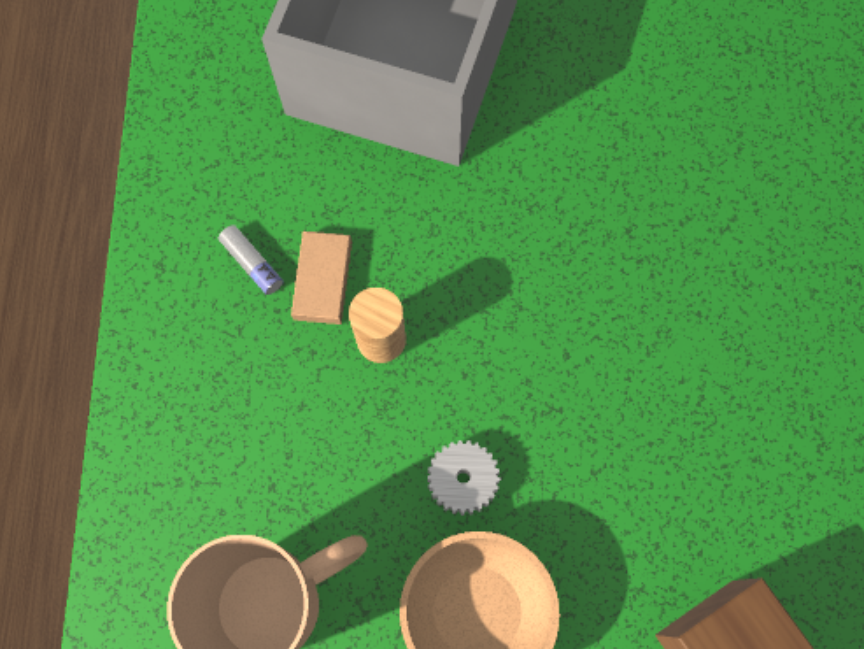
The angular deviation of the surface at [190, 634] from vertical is 2°.
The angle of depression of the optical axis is 73°.
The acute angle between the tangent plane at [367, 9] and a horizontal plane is 0°.
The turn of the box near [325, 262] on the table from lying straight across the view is 84°.
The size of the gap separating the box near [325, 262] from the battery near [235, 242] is 9 mm.
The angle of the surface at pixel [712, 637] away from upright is 90°.
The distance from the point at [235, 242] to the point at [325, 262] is 59 mm.
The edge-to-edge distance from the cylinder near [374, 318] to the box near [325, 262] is 12 mm.
